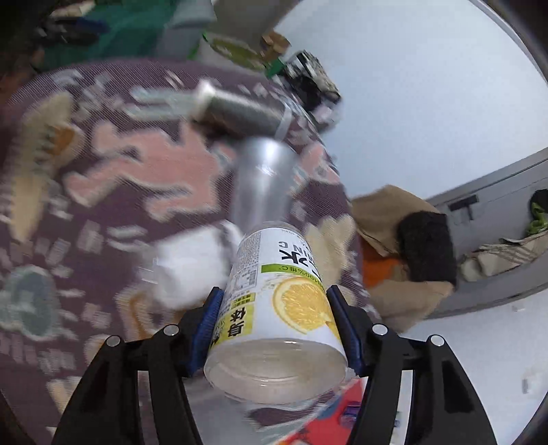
depth reading for the spot at x=377, y=112	1.293 m
the spot at x=318, y=346 observed depth	0.066 m
the spot at x=209, y=189/the spot at x=262, y=294 farther from lens	the spot at x=209, y=189
the spot at x=355, y=132 camera distance	1.485 m
est. distance the spot at x=318, y=346 to the spot at x=262, y=294	0.032 m
